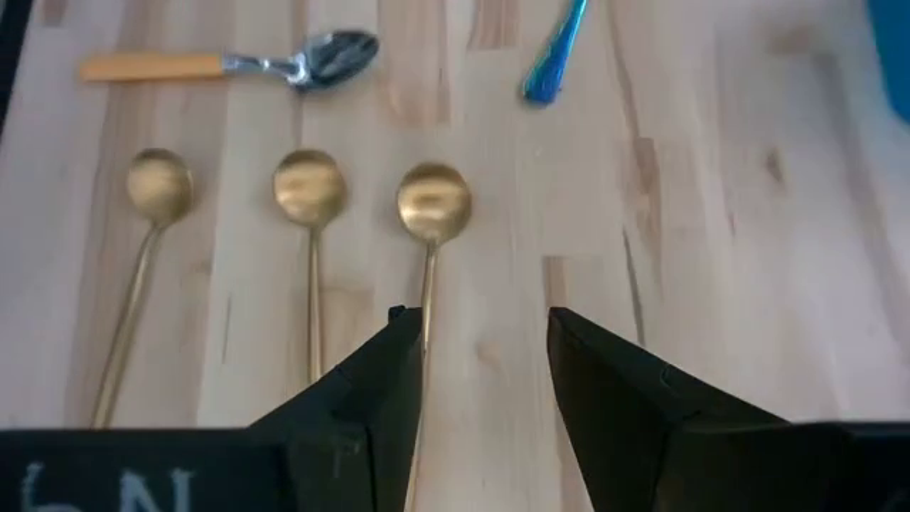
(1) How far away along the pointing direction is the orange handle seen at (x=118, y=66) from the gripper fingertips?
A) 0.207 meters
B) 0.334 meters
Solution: A) 0.207 meters
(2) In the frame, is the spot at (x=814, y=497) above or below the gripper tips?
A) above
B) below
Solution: B) below
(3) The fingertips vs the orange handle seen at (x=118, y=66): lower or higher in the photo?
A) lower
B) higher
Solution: A) lower
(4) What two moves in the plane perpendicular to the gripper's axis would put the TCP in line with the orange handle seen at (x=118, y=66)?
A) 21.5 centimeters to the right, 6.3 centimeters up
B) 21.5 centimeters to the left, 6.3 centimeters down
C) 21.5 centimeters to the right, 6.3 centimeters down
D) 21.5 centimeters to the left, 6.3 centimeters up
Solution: D) 21.5 centimeters to the left, 6.3 centimeters up
